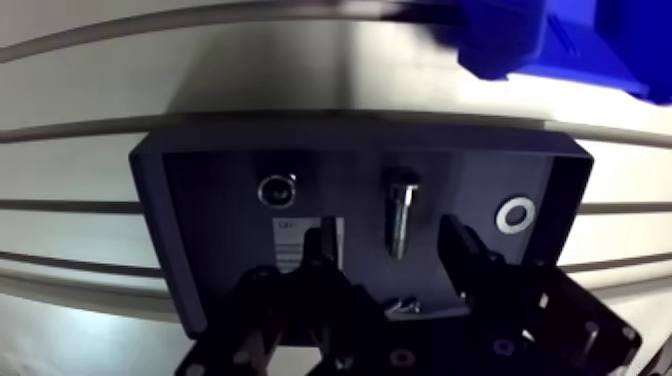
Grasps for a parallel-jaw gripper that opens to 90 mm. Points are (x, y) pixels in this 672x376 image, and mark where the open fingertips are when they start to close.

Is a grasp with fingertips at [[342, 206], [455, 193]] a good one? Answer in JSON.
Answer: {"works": true}

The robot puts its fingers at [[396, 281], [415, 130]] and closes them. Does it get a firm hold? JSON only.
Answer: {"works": false, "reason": "blocked"}

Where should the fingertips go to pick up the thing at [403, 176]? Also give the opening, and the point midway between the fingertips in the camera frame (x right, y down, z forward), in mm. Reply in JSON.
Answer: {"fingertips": [[363, 215], [432, 215]], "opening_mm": 35, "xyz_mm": [38, 12, 188]}

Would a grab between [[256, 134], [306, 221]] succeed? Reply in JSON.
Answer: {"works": false, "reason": "blocked"}

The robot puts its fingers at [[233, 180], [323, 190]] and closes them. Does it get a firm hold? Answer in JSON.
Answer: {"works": true}

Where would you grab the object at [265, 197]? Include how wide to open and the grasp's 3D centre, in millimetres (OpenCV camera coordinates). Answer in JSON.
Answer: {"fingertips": [[238, 173], [318, 191]], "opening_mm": 39, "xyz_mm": [-20, -5, 179]}

